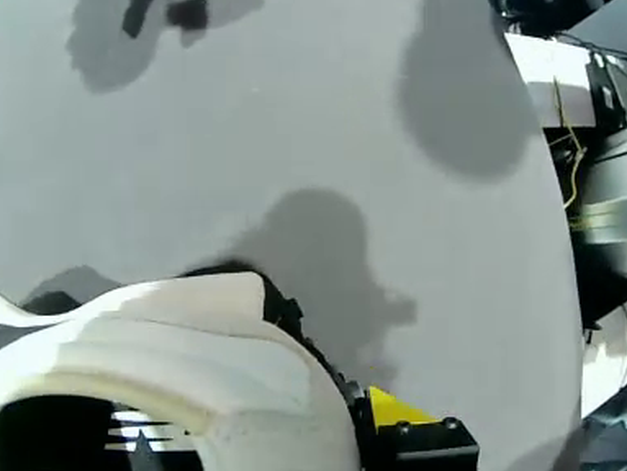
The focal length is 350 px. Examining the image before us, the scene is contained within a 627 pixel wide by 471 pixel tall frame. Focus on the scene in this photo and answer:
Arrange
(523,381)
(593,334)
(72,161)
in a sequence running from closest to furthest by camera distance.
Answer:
1. (72,161)
2. (523,381)
3. (593,334)

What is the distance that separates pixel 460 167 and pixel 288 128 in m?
0.138

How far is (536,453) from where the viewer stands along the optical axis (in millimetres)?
245

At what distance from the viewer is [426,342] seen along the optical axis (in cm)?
24.4

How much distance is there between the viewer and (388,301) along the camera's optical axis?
24.4cm

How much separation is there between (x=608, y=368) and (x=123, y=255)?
0.844 m

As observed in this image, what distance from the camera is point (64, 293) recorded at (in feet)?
0.720

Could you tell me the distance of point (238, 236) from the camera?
23.7 cm

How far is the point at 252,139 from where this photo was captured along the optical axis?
243 mm

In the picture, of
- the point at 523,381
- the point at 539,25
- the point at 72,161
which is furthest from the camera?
the point at 539,25

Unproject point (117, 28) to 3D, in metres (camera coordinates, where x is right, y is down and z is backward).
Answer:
(-0.186, -0.191, -0.238)

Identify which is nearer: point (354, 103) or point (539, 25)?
point (354, 103)

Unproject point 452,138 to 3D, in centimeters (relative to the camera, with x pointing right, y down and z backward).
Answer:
(11.1, -8.2, -25.9)

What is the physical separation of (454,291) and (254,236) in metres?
0.155

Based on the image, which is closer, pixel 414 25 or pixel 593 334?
pixel 414 25

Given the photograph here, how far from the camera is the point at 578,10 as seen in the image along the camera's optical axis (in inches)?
29.81

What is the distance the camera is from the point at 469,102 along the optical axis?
26.4cm

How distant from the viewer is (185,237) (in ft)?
0.766

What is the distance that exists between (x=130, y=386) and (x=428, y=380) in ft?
0.758

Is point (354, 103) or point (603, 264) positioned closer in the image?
point (354, 103)

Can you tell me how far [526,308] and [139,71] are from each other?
385 mm

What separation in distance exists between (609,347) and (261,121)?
0.767 m

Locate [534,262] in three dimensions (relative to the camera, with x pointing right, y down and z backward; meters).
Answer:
(0.192, 0.021, -0.259)
